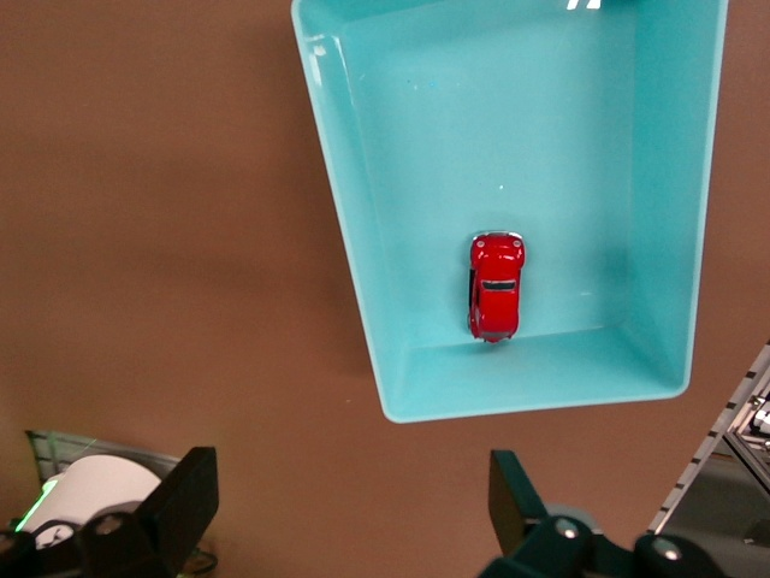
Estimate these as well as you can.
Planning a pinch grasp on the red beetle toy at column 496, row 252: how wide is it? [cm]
4.3 cm
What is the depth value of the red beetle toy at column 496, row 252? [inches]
15.6 in
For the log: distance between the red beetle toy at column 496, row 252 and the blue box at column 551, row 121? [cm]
11.4 cm
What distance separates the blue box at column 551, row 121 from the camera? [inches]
14.7 in
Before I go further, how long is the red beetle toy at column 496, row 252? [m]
0.102 m
